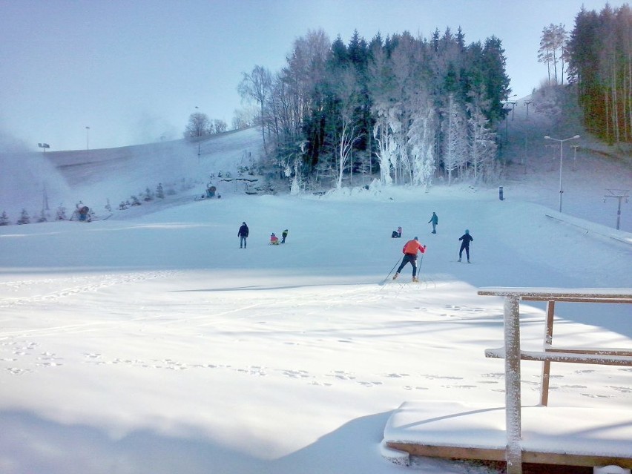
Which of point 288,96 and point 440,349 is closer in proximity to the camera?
point 440,349

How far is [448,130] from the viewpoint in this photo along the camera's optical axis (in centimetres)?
4156

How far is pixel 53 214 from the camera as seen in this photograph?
21859 mm

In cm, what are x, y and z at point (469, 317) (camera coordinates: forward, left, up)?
(820, -261, -136)

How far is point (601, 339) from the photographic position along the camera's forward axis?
6789mm

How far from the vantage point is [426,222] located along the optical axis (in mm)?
30281

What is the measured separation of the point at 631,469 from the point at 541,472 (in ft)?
1.27

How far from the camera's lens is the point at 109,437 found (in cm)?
254

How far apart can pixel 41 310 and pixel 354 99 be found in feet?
122

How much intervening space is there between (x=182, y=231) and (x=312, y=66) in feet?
74.0

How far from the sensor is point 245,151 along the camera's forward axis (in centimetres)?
4162

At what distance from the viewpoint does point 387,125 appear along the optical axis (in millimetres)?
41750

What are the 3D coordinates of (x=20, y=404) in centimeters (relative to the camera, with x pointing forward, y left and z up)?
(285, 174, -99)

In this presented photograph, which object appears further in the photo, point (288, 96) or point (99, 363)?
point (288, 96)

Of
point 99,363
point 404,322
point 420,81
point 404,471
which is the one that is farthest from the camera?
point 420,81

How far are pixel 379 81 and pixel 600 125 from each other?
20977mm

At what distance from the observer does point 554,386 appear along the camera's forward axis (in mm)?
4383

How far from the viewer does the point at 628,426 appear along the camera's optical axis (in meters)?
2.51

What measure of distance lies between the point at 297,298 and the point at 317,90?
3468cm

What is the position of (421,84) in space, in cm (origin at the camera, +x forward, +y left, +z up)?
(4153, -909, 1308)

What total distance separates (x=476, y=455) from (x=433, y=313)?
6.40 metres

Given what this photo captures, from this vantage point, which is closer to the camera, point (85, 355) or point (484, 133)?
point (85, 355)

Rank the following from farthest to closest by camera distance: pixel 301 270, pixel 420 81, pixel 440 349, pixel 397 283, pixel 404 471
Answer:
pixel 420 81 > pixel 301 270 > pixel 397 283 > pixel 440 349 > pixel 404 471
